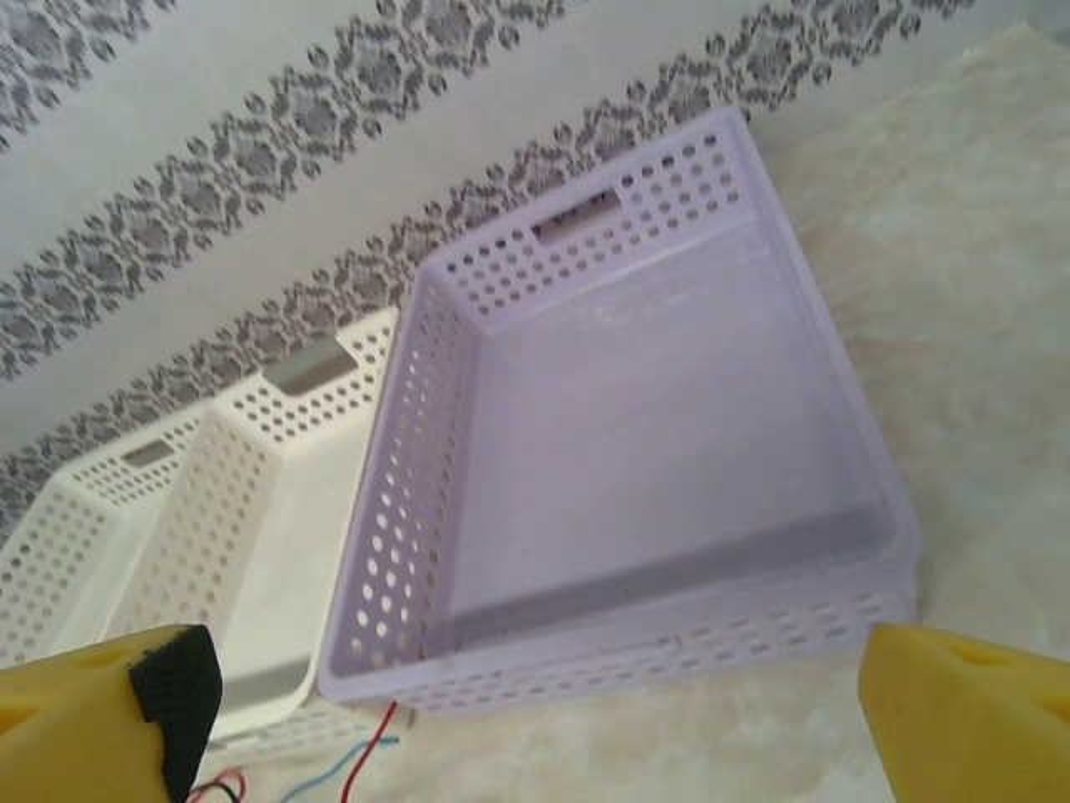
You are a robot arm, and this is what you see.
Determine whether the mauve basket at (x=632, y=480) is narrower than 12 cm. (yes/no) No
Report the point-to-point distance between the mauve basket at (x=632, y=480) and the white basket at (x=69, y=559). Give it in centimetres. 59.7 cm
